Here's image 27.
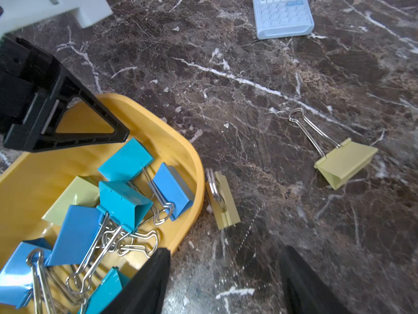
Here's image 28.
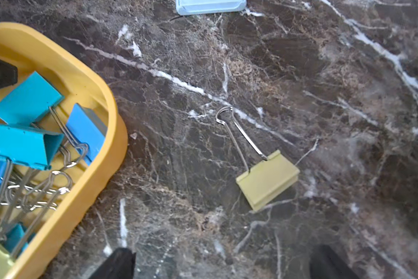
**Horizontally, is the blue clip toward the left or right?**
left

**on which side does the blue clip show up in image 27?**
left

